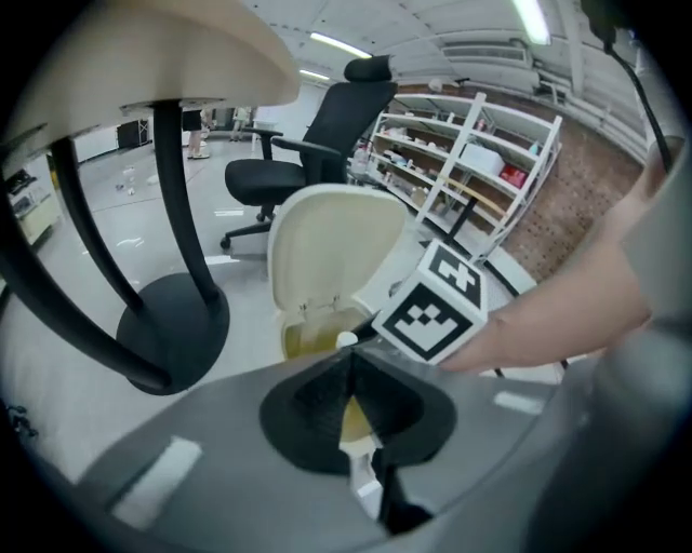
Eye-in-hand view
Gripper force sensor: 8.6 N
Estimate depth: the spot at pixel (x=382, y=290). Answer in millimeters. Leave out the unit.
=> 962
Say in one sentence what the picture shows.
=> It shows a fisheye view over a gripper facing an open cream-coloured bin, with an arm and a marker cube at the right and a black chair, table and white shelves around the room.
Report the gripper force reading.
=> 8.6 N
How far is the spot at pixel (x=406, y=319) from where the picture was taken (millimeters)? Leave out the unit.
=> 144
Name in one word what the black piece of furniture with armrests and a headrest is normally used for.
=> Sitting
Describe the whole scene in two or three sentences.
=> A wide fisheye view shows a bright indoor room with a glossy pale floor, a black swivel chair and white shelves holding assorted items against a brick wall. In the middle is a cream-coloured bin with its lid raised, and beside it an arm reaches in near a white cube with black-and-white square markers. A pale round-edged table on black legs stands at the left, and a gripper's dark parts fill the bottom of the view.
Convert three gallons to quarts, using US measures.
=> Three US gallons is 12 quarts.
